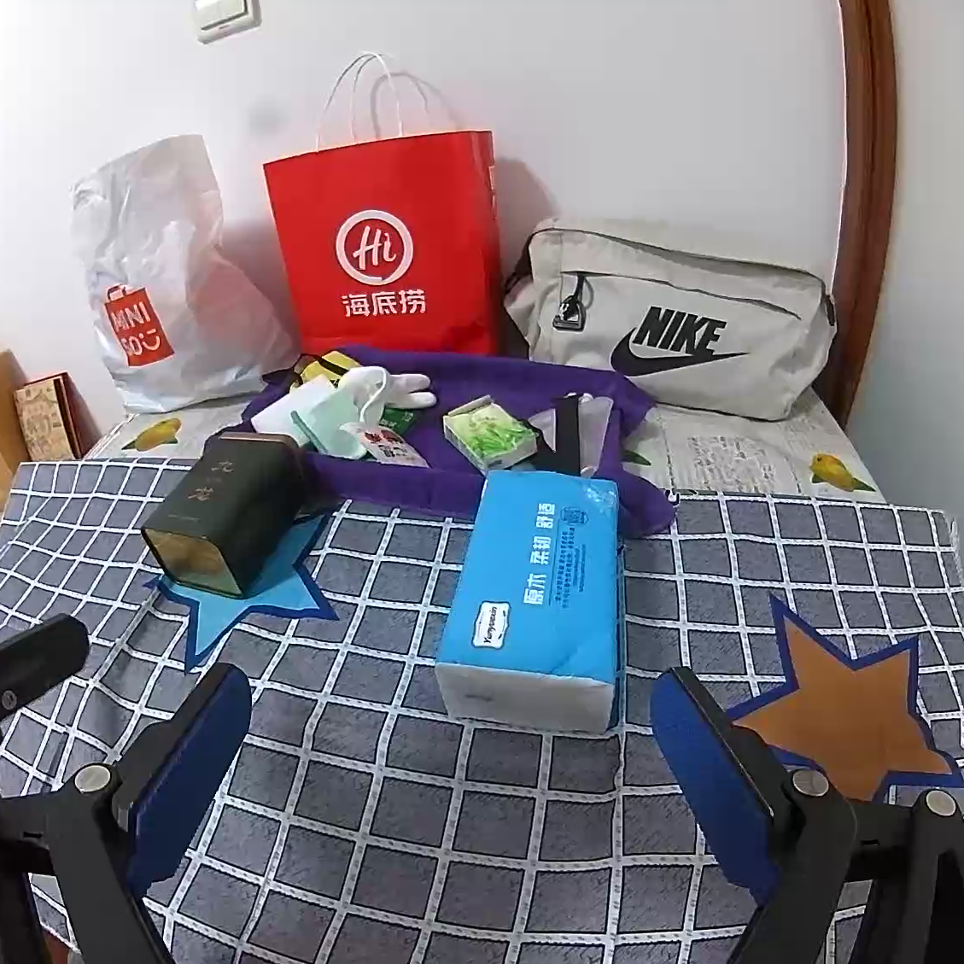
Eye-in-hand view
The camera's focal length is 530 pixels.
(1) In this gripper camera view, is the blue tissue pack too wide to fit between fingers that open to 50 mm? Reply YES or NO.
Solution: YES
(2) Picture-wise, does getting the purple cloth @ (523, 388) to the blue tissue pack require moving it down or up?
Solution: down
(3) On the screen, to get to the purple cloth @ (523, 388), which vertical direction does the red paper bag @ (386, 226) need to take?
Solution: down
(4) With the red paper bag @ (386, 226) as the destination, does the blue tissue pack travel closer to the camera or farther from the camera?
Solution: farther
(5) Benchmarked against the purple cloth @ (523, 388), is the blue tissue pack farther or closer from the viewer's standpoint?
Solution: closer
